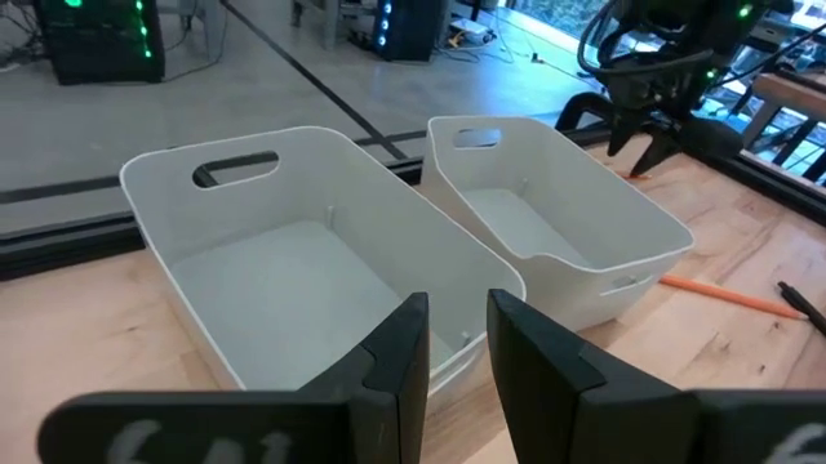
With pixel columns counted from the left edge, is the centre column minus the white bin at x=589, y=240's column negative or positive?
negative
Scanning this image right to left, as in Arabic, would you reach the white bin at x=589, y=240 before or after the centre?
before
